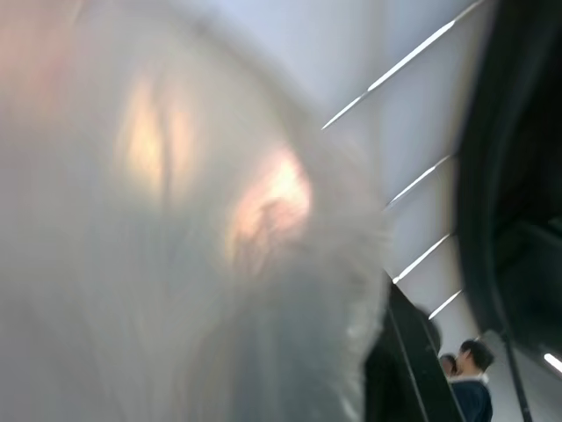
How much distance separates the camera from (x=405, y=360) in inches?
2.47

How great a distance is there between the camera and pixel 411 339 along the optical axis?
0.064m

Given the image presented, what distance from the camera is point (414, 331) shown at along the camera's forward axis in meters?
0.065
